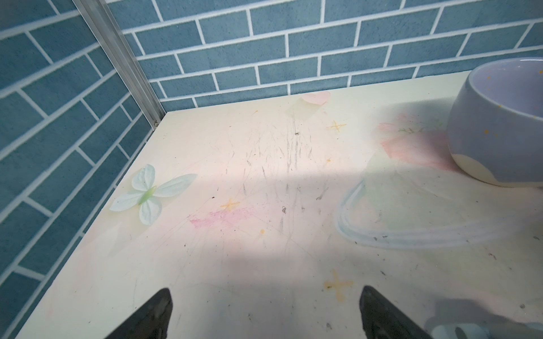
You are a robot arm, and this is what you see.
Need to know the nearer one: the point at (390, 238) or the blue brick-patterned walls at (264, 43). The point at (390, 238).
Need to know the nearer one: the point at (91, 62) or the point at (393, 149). The point at (393, 149).
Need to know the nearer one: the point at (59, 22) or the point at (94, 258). The point at (94, 258).
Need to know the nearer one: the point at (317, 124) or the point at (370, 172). The point at (370, 172).
